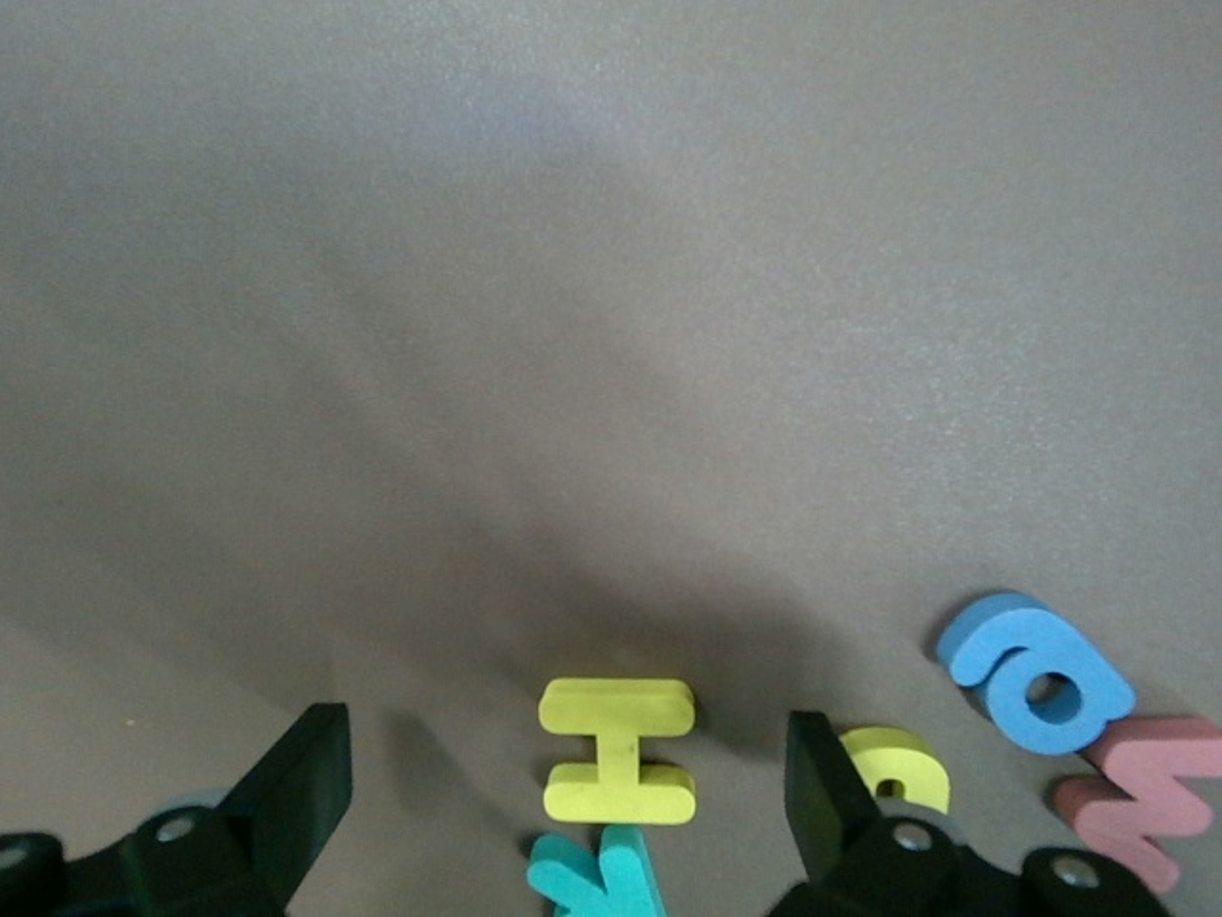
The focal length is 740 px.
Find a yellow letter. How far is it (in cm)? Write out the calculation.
Location: (617, 751)
Edges: (617, 679), (617, 824)
Size in pixels = 824 - 679 = 145 px
Real size ≈ 3.1 cm
Distance from the camera = focal length × real size / size in pixels = 740 × 3.1 / 145 = 15.8 cm
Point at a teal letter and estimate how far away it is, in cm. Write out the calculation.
Location: (602, 879)
Edges: (526, 872), (652, 872)
Size in pixels = 652 - 526 = 126 px
Real size ≈ 2.7 cm
Distance from the camera = focal length × real size / size in pixels = 740 × 2.7 / 126 = 15.9 cm
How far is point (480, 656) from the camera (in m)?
0.156
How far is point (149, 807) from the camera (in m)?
0.169
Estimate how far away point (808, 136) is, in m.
0.131
